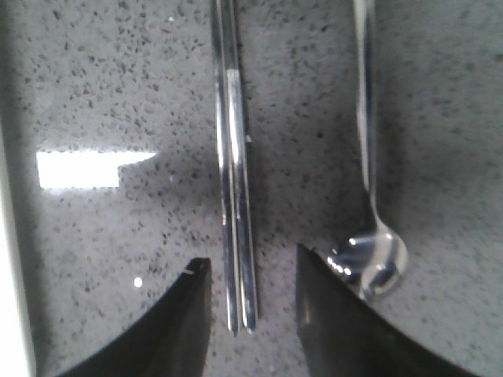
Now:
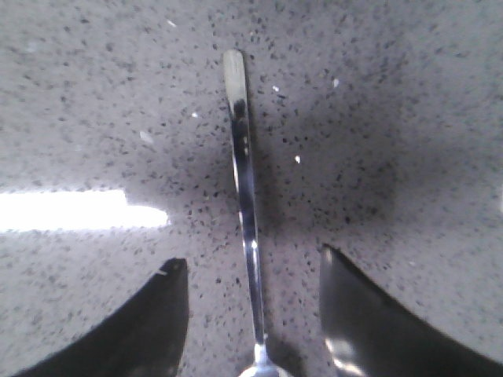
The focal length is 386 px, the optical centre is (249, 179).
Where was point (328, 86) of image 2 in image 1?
out of view
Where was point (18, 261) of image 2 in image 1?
[99, 100]
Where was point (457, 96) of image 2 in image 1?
out of view
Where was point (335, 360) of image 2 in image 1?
on the gripper
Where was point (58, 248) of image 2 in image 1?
[145, 86]
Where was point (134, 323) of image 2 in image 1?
on the gripper
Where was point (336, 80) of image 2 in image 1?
out of view
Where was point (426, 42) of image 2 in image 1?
out of view
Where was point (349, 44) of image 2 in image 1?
out of view
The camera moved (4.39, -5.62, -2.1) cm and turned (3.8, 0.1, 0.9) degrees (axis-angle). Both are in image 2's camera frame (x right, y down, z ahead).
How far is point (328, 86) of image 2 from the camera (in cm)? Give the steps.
Match in image 1: out of view, so can't triangulate
Depth by eye: about 17.1 cm
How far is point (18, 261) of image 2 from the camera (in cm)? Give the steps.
Match in image 1: (99, 100)
Lens distortion: small
Corrected for the turn = (99, 100) rotated by (-3.8, -0.1, -0.9) degrees = (99, 129)
Disparity in y = 129 - 261 = -132 px
Pixels from centre = 129 - 179 = -50 px
Depth = (focal length * move down - pixels from centre * move ahead) / disparity = (386 * (-5.62) - (-50) * (-2.1)) / (-132) = (-2169.32 - 105) / (-132) = -2274.32 / (-132) = 17.2 cm
